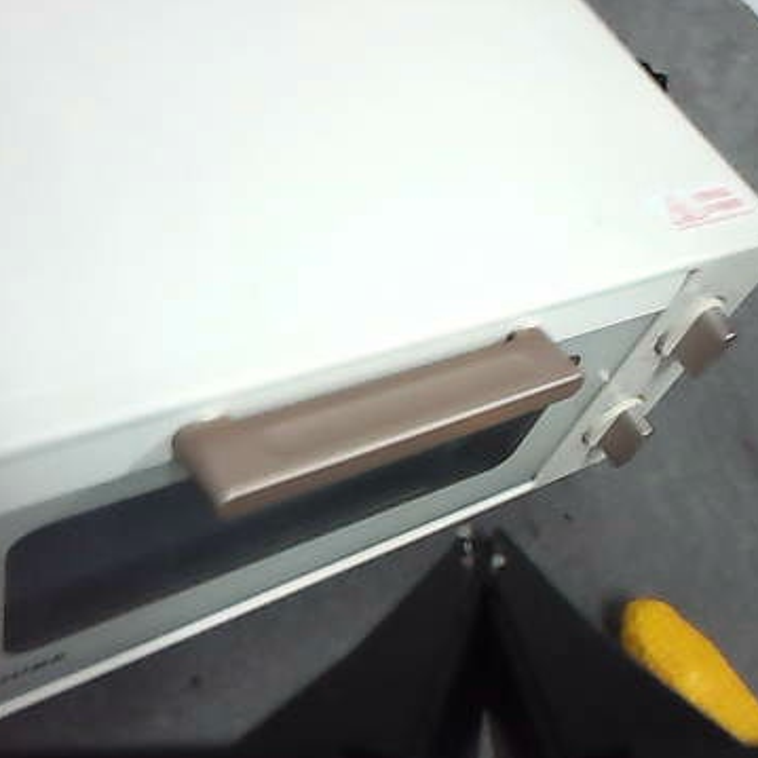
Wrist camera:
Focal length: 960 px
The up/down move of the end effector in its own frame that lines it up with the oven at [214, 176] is 0.8 inches up.
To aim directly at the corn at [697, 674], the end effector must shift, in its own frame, down.
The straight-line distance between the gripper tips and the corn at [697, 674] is 14.7 inches.
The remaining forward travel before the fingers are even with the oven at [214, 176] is 8.1 inches.
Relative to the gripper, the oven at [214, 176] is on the left.
